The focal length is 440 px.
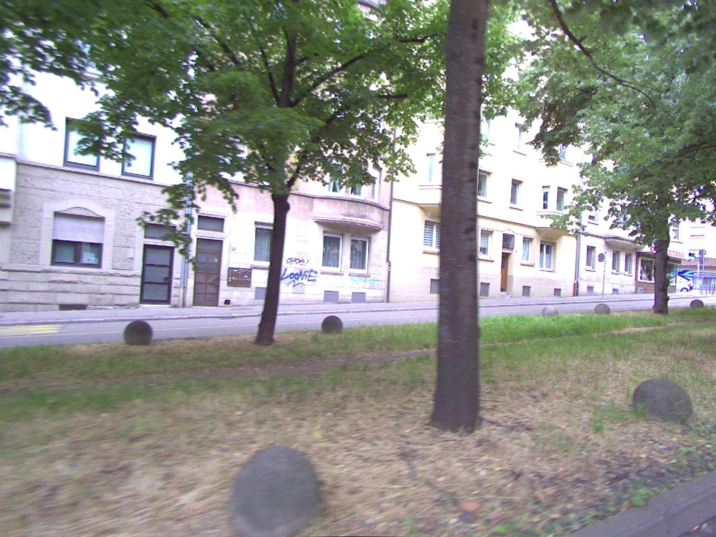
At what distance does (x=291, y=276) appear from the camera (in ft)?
63.3

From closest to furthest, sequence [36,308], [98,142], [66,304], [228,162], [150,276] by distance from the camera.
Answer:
[228,162], [98,142], [36,308], [66,304], [150,276]

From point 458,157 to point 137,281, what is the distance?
1576cm

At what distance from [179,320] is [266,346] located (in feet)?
22.1

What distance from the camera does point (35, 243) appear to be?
47.6 ft

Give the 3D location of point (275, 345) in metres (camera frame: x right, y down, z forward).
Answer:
(-1.42, 1.27, 7.57)

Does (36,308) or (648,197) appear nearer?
(648,197)

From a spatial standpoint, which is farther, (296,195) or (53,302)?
(296,195)

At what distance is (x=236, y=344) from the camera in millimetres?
7712

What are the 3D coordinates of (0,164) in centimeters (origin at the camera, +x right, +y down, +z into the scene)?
(-1081, -303, 1339)

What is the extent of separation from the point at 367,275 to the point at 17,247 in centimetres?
1350

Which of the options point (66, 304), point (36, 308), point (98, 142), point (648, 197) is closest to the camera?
point (98, 142)

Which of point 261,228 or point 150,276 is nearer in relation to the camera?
point 150,276

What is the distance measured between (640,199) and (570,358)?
5822mm

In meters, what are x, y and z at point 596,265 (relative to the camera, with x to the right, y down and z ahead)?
(17.54, -0.19, 32.38)

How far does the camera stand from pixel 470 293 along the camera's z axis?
3.52 m

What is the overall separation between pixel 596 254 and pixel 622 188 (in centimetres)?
2191

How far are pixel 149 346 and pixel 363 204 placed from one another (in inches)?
558

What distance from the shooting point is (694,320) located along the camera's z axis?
11.6 meters

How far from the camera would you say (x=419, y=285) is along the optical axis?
2305 cm

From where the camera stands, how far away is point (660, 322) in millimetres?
11105

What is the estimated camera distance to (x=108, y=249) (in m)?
15.6

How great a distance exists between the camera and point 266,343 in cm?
784
